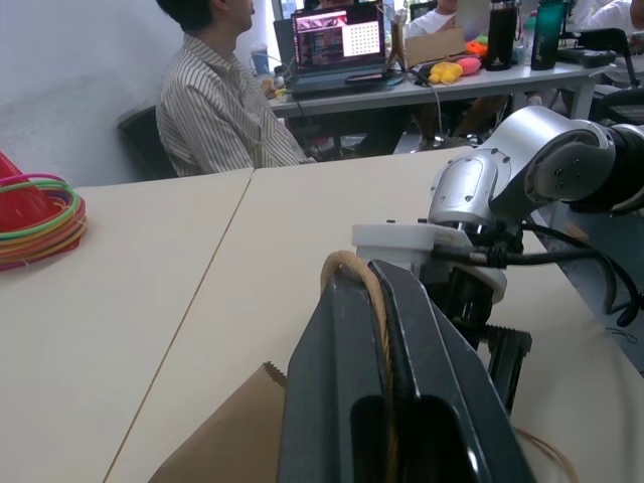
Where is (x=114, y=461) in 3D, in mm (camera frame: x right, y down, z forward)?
(-152, 160, 286)

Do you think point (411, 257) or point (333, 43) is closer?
point (411, 257)

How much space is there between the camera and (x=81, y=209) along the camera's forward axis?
0.622 m

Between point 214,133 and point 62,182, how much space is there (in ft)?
1.144

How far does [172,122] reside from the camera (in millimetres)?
912

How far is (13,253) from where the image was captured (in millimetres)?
564

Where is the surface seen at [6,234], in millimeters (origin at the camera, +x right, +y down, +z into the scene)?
(-458, -12, 568)

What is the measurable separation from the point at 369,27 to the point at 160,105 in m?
0.691

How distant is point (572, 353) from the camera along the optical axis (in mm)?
318

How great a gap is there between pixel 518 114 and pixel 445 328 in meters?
0.279

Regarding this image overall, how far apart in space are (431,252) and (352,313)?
0.522 feet

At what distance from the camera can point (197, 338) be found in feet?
1.284

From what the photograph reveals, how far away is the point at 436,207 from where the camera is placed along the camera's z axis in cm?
28.4

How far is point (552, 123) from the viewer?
0.882 feet

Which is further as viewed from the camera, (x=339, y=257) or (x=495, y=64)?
(x=495, y=64)

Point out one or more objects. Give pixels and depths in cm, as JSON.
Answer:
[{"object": "seated person", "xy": [222, 107], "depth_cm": 89.9}]

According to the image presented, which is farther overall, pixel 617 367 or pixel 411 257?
pixel 617 367

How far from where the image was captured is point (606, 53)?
3.449 ft
